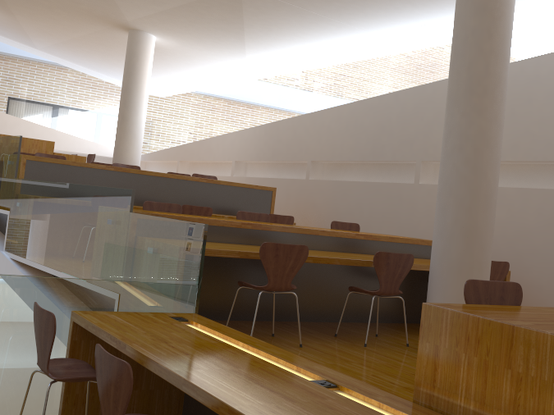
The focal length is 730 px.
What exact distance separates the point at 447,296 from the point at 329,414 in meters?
2.82

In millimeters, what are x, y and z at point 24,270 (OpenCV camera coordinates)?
(-2451, 606, 7112)

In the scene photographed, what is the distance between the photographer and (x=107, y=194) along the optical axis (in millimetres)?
5700

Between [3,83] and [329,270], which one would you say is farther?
[3,83]

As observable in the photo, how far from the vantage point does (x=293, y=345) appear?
5.03 metres

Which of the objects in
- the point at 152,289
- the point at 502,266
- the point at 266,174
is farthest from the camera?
the point at 266,174

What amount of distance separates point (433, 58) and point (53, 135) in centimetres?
900

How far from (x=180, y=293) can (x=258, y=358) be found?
1218 millimetres

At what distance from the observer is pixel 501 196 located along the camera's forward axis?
7202 mm

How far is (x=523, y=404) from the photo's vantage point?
2433 mm

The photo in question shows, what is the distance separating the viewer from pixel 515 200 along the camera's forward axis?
7061 mm

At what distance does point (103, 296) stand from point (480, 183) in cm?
268

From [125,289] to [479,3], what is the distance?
3.16m

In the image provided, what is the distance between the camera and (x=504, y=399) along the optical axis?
2.50 m

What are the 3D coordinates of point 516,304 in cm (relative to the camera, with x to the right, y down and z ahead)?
(113, 46, 346)

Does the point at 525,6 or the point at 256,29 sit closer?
the point at 525,6

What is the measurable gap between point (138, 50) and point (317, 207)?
3.87m

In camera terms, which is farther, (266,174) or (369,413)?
(266,174)

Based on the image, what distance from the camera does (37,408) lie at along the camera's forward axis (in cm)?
408

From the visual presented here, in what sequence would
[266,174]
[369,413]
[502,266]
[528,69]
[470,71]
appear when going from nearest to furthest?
[369,413], [470,71], [502,266], [528,69], [266,174]

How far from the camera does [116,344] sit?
3.44 m

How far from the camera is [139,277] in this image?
16.8 ft

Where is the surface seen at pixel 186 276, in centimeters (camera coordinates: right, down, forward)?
(-57, 43, 460)
